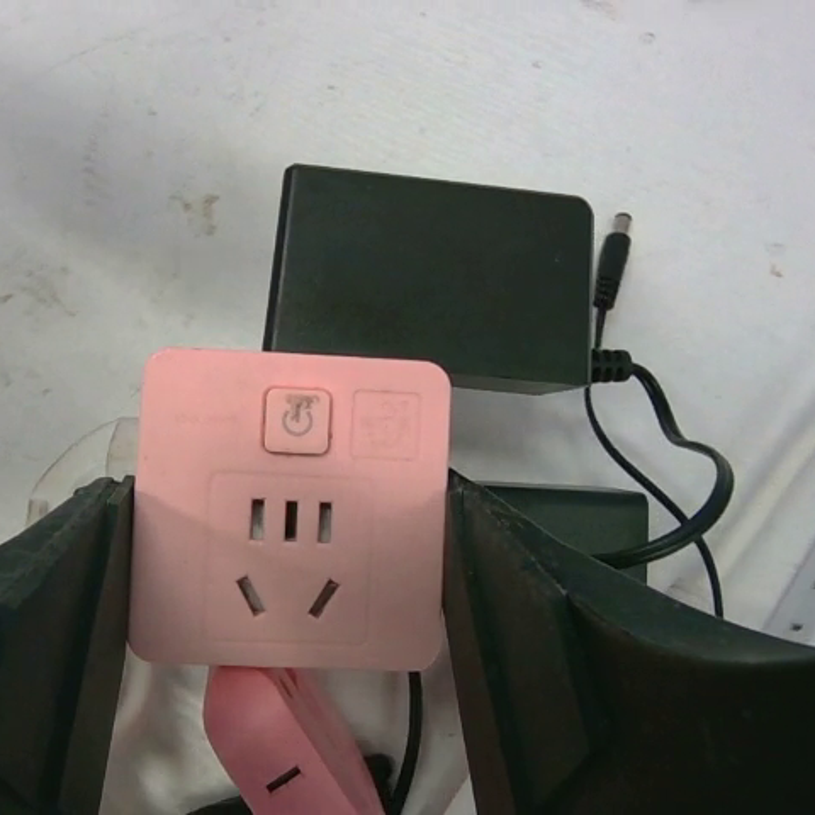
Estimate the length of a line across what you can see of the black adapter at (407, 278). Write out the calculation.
True size ~ 7.0 cm
Edges: (274, 263), (590, 299)
Size in the image = sqrt((590 - 274)**2 + (299 - 263)**2) = 318 px
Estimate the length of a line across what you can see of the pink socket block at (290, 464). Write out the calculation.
True size ~ 5.6 cm
Edges: (283, 665), (295, 355)
Size in the image = sqrt((295 - 283)**2 + (665 - 355)**2) = 310 px
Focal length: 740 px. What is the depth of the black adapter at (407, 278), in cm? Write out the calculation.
Distance = focal length * true size / size in the image = 740 * 7.0 / 318 = 16.3 cm
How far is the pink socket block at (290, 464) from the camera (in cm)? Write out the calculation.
Distance = focal length * true size / size in the image = 740 * 5.6 / 310 = 13.4 cm
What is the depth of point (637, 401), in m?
0.224
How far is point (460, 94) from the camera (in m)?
0.254
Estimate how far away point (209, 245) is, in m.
0.251
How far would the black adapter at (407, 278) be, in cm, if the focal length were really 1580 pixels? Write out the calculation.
Distance = focal length * true size / size in the image = 1580 * 7.0 / 318 = 34.8 cm
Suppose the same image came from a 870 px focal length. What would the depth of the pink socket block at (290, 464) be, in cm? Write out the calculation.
Distance = focal length * true size / size in the image = 870 * 5.6 / 310 = 15.7 cm
